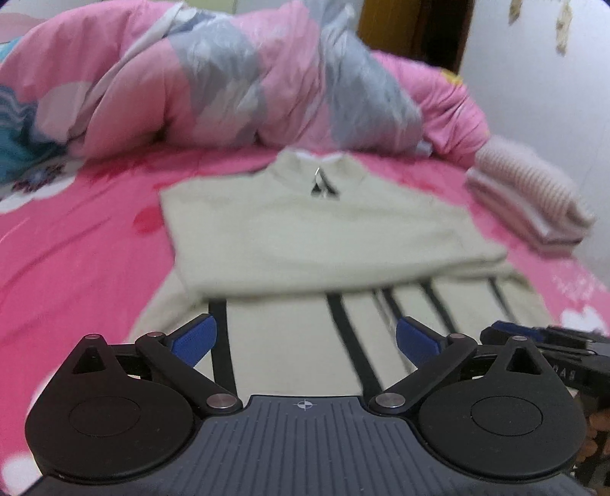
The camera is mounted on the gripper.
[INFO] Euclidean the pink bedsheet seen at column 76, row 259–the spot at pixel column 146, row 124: 27 cm
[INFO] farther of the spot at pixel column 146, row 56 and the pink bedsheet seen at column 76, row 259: the spot at pixel column 146, row 56
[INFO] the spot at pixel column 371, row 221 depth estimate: 36 cm
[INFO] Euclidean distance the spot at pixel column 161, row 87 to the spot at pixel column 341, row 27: 42 cm
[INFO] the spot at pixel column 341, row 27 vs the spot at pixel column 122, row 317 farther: the spot at pixel column 341, row 27
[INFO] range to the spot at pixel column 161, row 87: 33 cm
